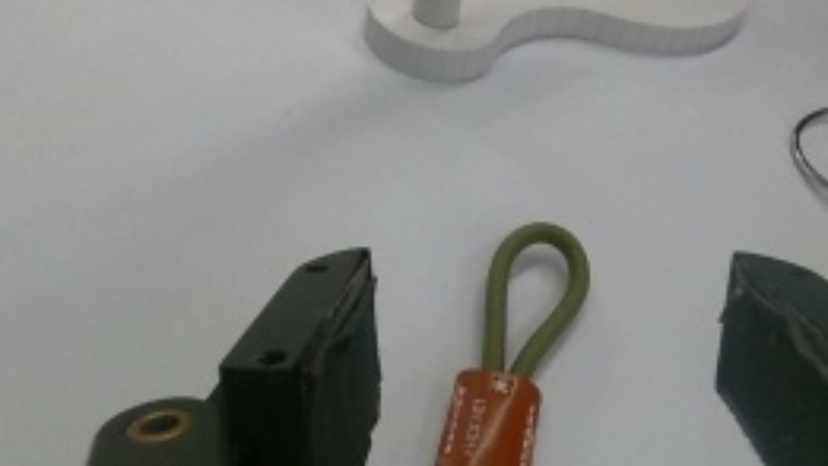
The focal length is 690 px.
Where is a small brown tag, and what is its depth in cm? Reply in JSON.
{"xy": [486, 448], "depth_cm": 18.6}
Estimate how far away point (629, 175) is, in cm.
28.3
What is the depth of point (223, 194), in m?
0.228
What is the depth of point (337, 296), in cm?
9.3
